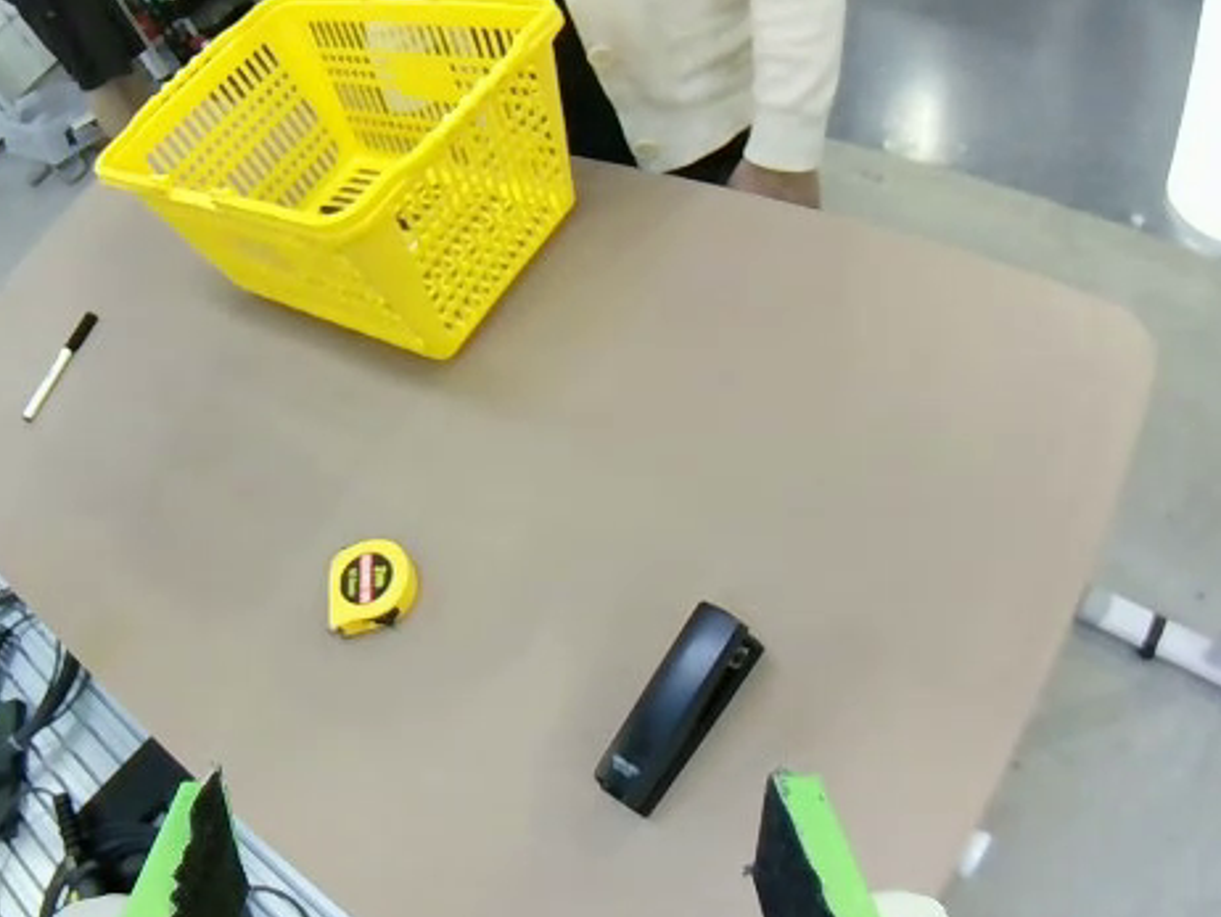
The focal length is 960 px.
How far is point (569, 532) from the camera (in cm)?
61.8
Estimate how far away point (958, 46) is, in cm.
204.4
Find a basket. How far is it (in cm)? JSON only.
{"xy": [437, 239], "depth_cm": 63.9}
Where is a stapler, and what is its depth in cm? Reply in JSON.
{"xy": [677, 704], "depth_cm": 48.7}
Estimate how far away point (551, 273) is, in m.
0.74
